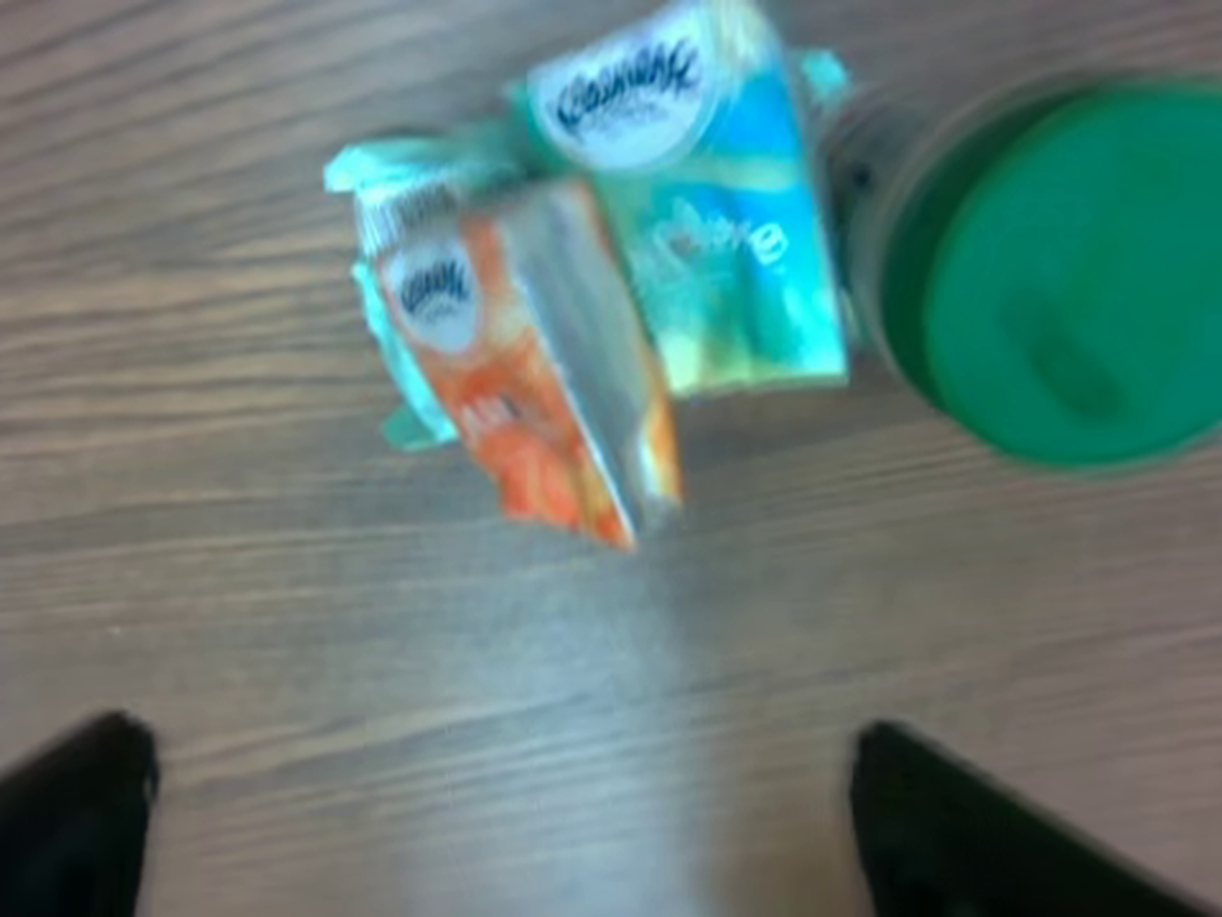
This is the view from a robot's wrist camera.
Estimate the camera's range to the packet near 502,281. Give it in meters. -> 0.151 meters
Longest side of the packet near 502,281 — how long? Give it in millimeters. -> 72 millimeters
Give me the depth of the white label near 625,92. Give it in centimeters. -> 14.7 centimeters
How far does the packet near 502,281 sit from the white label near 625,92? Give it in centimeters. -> 4.0 centimeters
